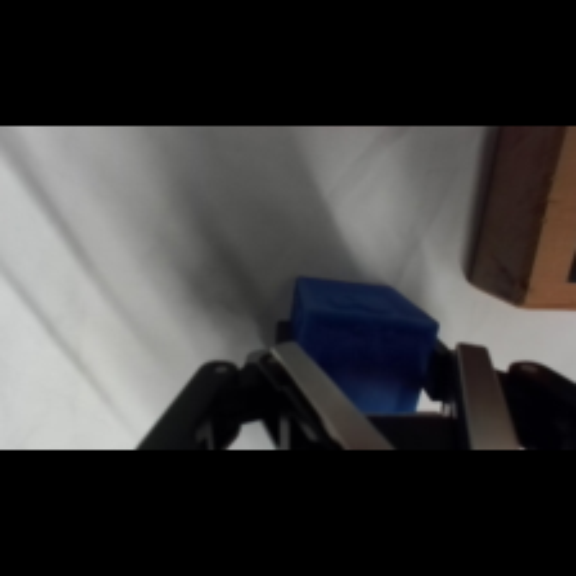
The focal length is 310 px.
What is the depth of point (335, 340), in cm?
12.3
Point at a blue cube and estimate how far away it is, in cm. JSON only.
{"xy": [374, 343], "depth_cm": 12.4}
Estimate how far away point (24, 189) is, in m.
0.153
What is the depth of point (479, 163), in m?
0.159
